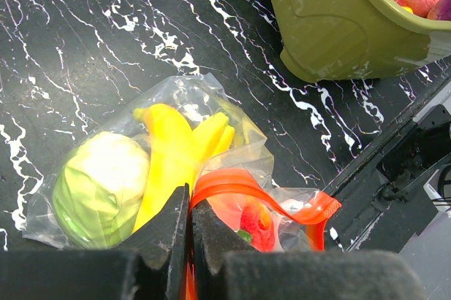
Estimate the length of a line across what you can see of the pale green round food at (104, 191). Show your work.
True size ≈ 7.1 cm
Endpoints: (58, 177), (141, 202)
Size in pixels = √((141 − 58)² + (202 − 177)²) = 87 px
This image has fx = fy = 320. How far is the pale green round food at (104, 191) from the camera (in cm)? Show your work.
Distance from the camera = focal length × true size ÷ size in pixels = 320 × 7.1 ÷ 87 = 26.1 cm
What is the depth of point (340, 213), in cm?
41.9
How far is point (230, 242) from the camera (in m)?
0.08
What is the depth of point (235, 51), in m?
0.43
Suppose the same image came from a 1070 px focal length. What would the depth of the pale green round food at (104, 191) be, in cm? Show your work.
Distance from the camera = focal length × true size ÷ size in pixels = 1070 × 7.1 ÷ 87 = 87.3 cm
